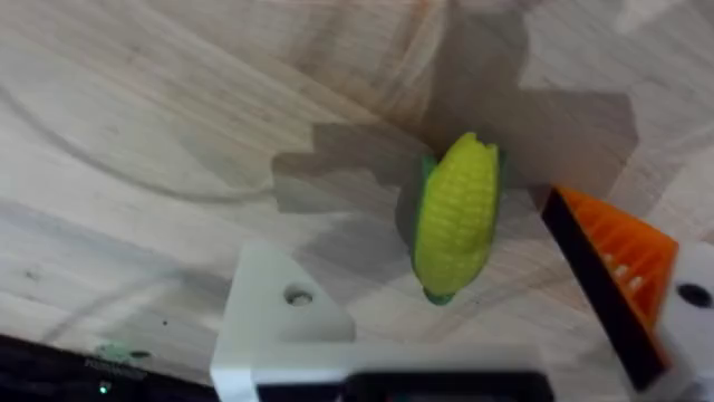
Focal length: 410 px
Range to the spot at pixel column 475, row 285?
[1] 9.0 inches
[2] 4.3 inches
[3] 6.3 inches
Answer: [1] 9.0 inches
Check if the spot at pixel column 157, row 223 is closer to camera than the spot at pixel column 362, row 327.
[1] No
[2] Yes
Answer: [2] Yes
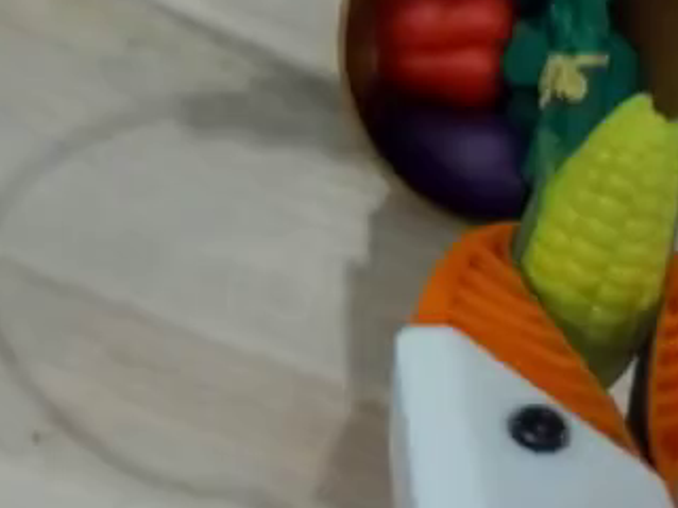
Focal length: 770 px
Range to the spot at pixel column 160, row 343?
[1] 32.2 inches
[2] 7.0 inches
[3] 3.3 inches
[4] 15.0 inches
Answer: [4] 15.0 inches
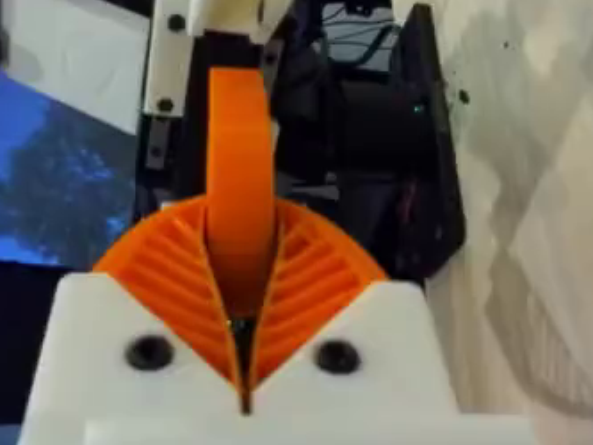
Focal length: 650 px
Range to the spot at pixel column 526, row 164?
[1] 30.9 inches
[2] 13.6 inches
[3] 9.0 inches
[4] 20.5 inches
Answer: [2] 13.6 inches
